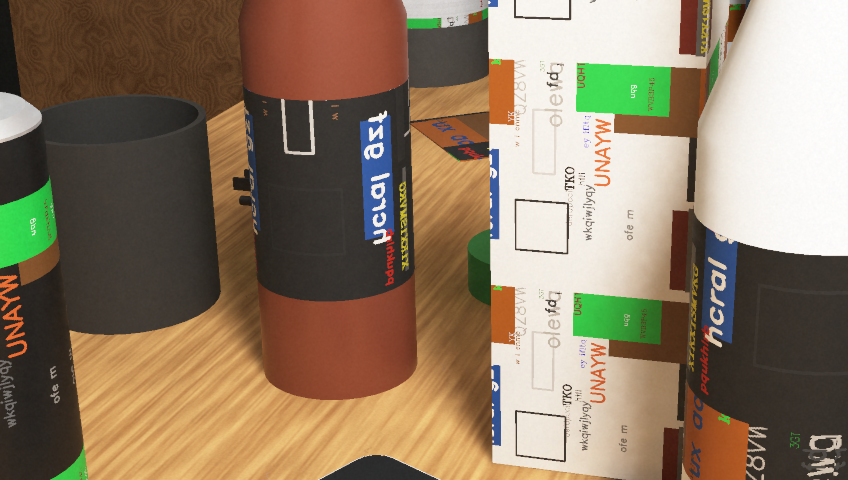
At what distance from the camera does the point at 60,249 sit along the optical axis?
0.575 meters

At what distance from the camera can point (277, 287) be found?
0.516 m

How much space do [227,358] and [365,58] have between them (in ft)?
0.479

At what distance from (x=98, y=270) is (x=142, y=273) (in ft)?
0.058

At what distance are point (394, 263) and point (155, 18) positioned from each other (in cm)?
142.0

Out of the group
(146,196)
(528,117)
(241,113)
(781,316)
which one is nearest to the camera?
(781,316)

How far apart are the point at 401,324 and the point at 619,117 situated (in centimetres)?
14.3

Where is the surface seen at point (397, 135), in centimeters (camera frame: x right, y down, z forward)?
(-0.9, -3.7, 50.2)

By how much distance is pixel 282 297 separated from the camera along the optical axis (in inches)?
20.30

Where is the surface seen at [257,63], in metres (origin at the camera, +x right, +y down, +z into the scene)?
(-0.058, -0.061, 0.488)

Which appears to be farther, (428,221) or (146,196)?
(428,221)

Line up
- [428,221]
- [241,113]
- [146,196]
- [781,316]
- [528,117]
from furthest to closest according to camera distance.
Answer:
1. [241,113]
2. [428,221]
3. [146,196]
4. [528,117]
5. [781,316]

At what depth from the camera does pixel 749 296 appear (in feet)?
1.153

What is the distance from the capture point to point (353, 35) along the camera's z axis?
18.78 inches

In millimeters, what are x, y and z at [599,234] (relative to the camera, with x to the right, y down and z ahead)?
(54, -2, 436)

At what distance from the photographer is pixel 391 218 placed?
0.509 meters

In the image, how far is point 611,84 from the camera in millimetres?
418

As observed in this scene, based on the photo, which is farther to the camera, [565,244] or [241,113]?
[241,113]

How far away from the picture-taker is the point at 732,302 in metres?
0.356

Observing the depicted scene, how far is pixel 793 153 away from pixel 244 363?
0.921 feet

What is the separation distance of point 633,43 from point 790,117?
8.7 centimetres

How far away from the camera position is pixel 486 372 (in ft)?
1.779
